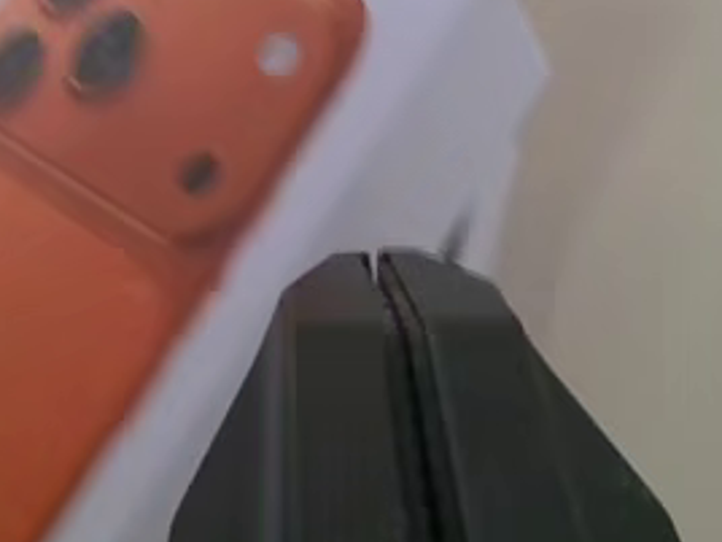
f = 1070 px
depth of pixel (195, 303) = 11cm
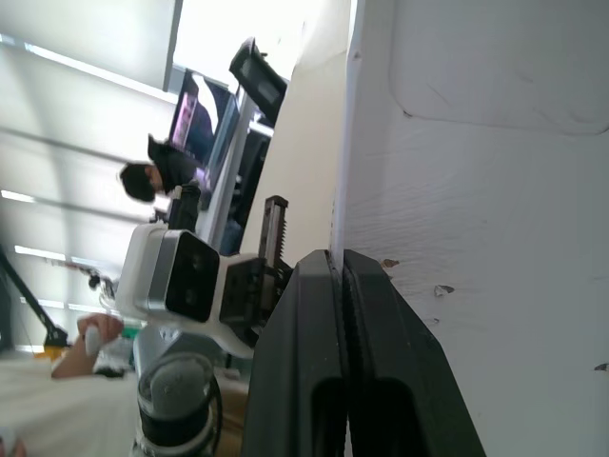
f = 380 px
depth of pixel (448, 130) = 12cm
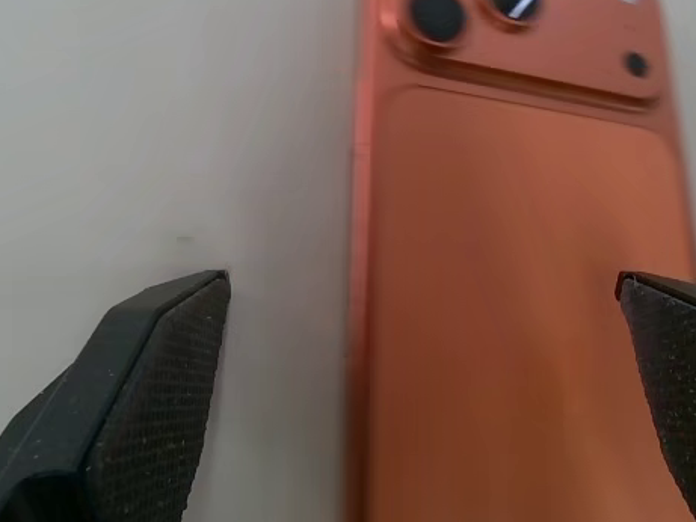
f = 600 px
depth of pixel (240, 118) = 11cm
